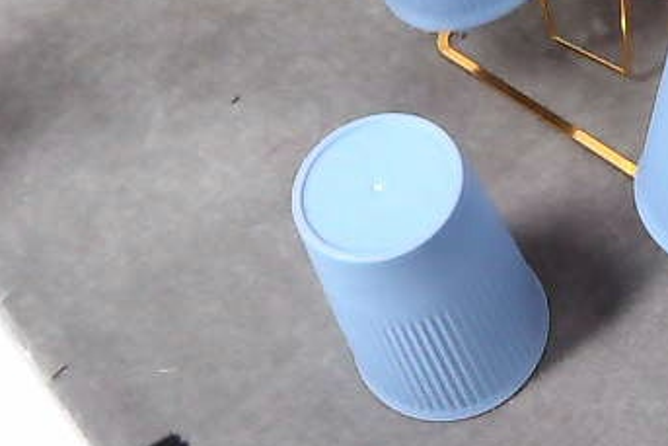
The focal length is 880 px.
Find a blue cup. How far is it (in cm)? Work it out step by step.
Position in the image: (437, 300)
Edge pixels: (331, 304), (505, 229)
Apparent size = √((505 − 331)² + (304 − 229)²) = 189 px
Real size ≈ 6.3 cm
Distance = focal length × real size ÷ apparent size = 880 × 6.3 ÷ 189 = 29.3 cm
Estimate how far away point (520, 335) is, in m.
0.33
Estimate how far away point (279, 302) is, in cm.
38.5
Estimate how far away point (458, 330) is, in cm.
29.7
